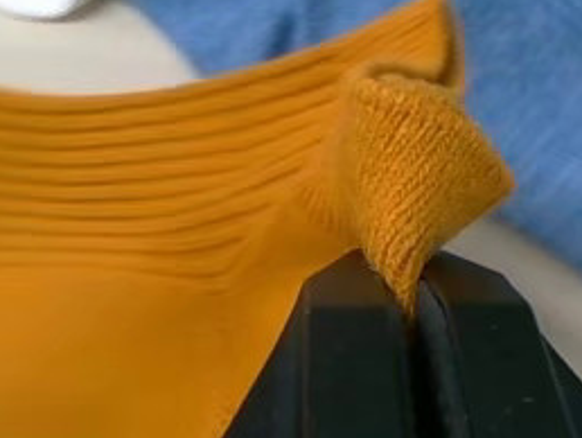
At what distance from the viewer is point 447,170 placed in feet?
0.289

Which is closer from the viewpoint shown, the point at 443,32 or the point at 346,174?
the point at 346,174

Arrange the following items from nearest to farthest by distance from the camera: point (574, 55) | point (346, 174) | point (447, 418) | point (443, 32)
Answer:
point (447, 418), point (346, 174), point (443, 32), point (574, 55)

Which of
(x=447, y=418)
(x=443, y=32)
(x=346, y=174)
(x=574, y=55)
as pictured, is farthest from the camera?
(x=574, y=55)

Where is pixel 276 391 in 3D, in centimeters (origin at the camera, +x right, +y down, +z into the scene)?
(-0.1, 1.4, 7.2)

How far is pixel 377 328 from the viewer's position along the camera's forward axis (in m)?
0.074

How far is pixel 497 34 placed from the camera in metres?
0.182

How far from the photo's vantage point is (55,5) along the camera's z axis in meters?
0.246

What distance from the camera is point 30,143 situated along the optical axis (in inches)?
6.77

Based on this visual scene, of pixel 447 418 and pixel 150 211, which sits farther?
pixel 150 211

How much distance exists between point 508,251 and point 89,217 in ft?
0.258

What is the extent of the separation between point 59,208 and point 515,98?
0.301 feet

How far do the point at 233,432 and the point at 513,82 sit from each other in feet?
0.416

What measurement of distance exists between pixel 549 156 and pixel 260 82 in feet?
0.188

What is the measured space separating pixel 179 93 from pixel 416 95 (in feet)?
0.256

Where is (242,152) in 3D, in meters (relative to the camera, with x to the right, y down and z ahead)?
(-0.008, -0.012, 0.154)

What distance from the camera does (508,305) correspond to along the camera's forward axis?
7.5 centimetres

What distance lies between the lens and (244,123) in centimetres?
15.4

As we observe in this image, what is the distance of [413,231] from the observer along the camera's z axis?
3.32 inches

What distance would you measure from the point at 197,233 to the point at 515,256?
5.8 centimetres

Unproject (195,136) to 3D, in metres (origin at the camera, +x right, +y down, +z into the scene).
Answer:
(-0.017, -0.015, 0.158)

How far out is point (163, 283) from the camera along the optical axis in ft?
0.515
